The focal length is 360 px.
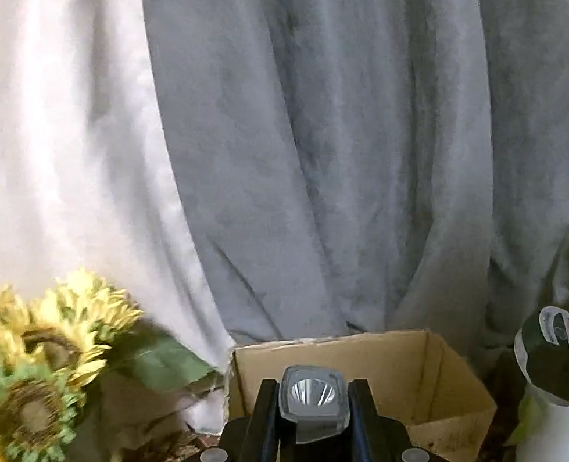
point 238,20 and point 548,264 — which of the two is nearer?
point 238,20

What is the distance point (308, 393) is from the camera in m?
0.096

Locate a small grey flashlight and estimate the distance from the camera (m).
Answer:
(315,399), 0.094 m

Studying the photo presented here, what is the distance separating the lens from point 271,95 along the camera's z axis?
28.8cm

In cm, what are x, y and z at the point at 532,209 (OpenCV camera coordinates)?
(27.5, -3.7, 33.2)

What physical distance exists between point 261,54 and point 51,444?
1.069 ft

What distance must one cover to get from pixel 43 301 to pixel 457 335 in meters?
0.417

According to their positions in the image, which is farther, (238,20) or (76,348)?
(238,20)

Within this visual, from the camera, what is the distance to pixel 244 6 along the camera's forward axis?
0.269m

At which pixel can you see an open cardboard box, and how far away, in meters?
(457, 393), 0.303 meters

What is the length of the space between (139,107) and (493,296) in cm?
49.8

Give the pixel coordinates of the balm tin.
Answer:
(559,332)

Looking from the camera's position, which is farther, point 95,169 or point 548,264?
point 548,264

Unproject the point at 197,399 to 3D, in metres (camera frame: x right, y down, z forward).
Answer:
(-0.114, 0.209, 0.407)

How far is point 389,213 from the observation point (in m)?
0.355

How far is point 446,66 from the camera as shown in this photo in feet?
0.905

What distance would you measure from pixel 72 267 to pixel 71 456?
0.197 metres

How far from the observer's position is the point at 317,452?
89 millimetres

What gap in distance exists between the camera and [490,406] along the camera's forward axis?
0.794ft

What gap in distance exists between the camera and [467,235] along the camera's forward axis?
304 mm
